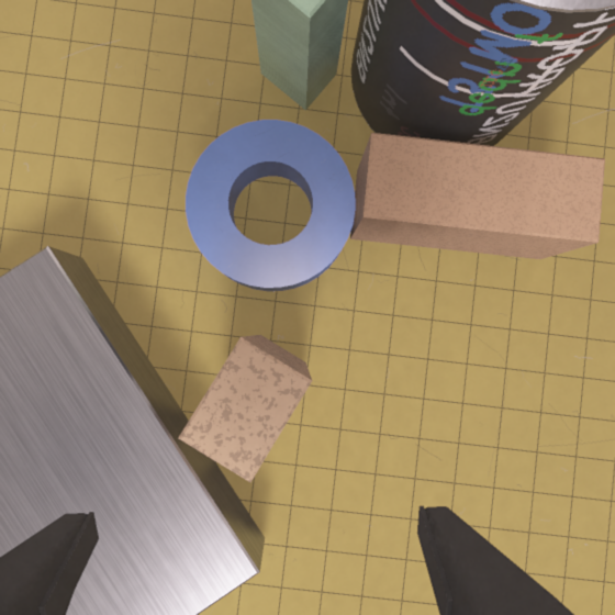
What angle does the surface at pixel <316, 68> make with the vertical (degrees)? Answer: 0°
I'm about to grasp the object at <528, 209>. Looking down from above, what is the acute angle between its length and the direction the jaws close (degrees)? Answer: 7°
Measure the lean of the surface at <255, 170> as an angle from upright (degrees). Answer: 0°
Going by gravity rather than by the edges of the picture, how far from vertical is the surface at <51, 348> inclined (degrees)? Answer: 90°
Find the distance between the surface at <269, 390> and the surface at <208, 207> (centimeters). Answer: 9.0 centimetres
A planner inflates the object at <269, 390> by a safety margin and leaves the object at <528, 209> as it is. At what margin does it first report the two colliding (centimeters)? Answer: 5.3 centimetres
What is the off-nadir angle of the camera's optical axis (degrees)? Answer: 3°
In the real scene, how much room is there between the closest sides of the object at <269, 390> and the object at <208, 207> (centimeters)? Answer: 1.8 centimetres
